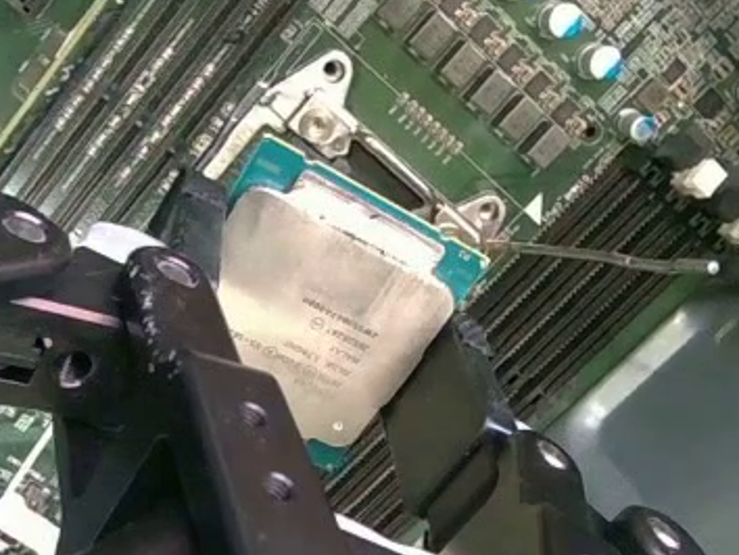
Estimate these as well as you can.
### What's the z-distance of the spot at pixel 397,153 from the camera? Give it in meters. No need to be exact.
0.22 m

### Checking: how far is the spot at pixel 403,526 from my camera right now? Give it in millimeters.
258 mm

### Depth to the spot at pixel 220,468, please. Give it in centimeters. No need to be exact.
8 cm

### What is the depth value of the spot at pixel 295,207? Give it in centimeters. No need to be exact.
14 cm

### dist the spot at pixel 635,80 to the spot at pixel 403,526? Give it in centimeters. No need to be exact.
14 cm

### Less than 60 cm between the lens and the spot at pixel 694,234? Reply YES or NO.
YES

